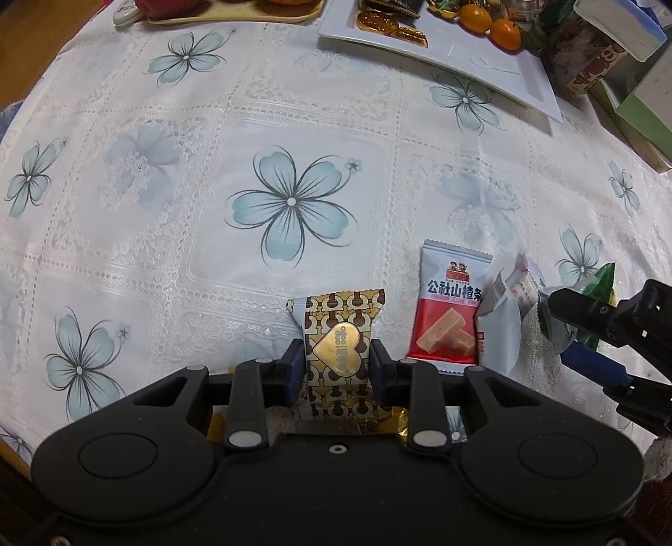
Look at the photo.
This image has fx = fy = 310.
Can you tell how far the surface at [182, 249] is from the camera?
0.176 m
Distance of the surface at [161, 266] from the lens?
0.172 m
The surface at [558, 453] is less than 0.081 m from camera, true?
yes
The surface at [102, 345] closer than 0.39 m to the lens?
yes
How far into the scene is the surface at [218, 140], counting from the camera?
0.194 m
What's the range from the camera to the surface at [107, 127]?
0.183 m
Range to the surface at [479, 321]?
0.170 m
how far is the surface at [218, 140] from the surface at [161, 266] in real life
0.095 m
